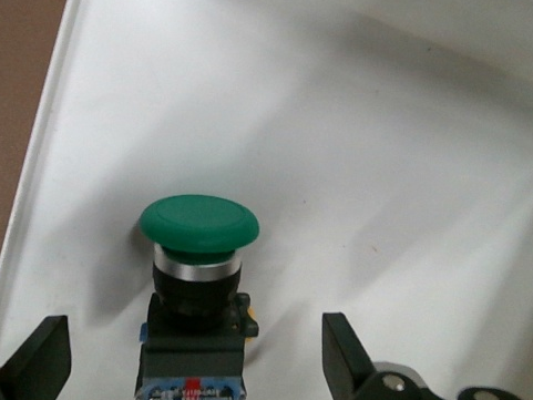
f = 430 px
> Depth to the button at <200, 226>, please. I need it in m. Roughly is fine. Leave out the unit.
0.14
